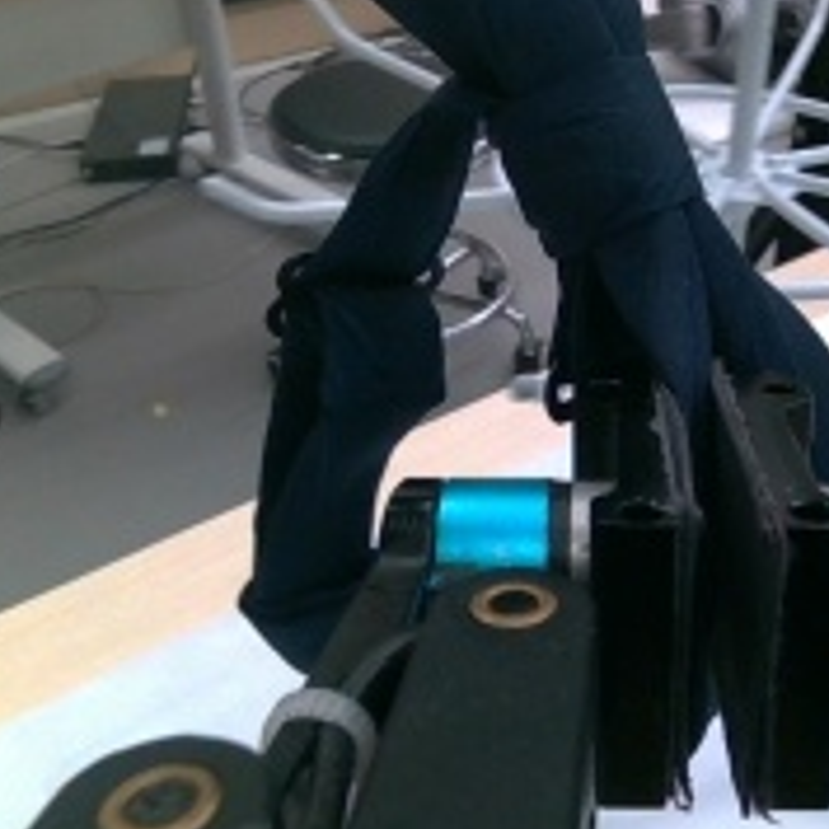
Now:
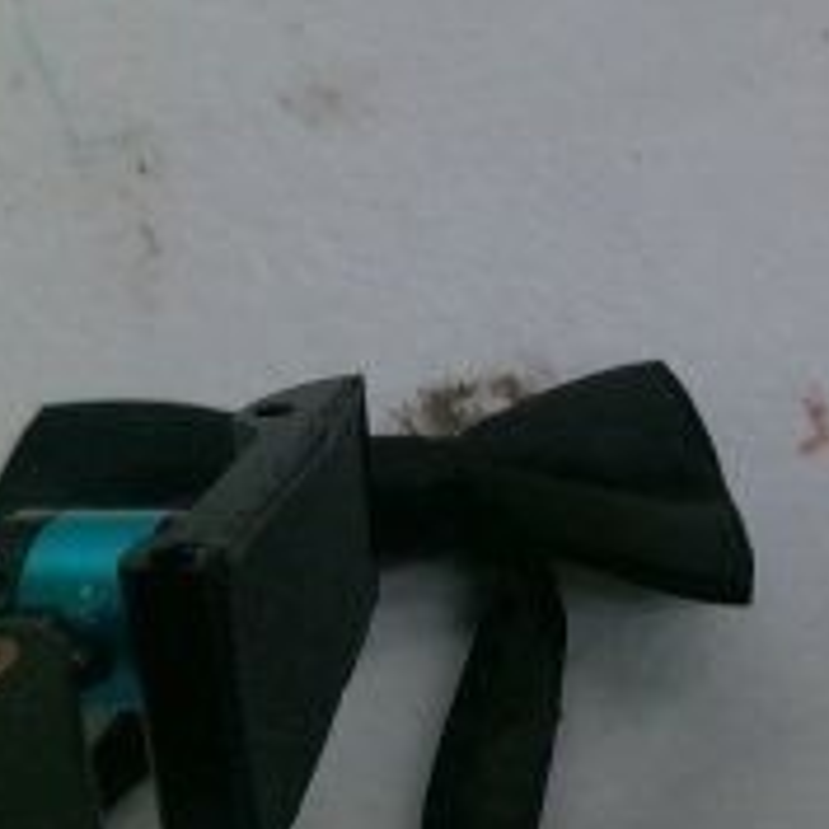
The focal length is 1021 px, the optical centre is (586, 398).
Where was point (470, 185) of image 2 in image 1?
out of view
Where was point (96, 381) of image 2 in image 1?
out of view
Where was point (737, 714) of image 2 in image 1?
out of view
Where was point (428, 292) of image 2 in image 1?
out of view
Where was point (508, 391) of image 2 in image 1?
out of view
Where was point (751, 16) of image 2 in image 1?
out of view
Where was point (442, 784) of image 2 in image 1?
out of view
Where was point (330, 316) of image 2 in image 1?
out of view
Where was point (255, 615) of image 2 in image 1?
on the gripper
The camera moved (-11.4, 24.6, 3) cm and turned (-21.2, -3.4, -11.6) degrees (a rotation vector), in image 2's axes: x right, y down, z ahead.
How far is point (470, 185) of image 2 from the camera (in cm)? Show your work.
Same point in image 1: out of view, so can't triangulate
Depth ≈ 18.2 cm
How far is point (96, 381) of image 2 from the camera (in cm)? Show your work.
Same point in image 1: out of view, so can't triangulate
Depth ≈ 15.6 cm
